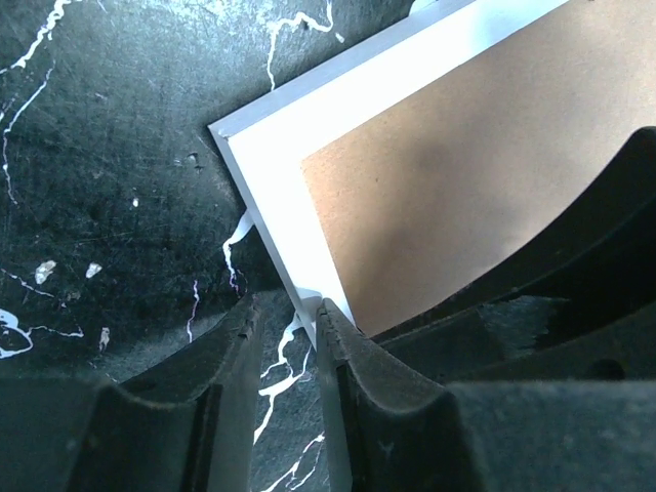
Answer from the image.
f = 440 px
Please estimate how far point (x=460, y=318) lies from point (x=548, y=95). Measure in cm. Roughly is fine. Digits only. 10
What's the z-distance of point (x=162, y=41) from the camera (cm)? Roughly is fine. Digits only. 10
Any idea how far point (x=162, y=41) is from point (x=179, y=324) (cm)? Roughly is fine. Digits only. 8
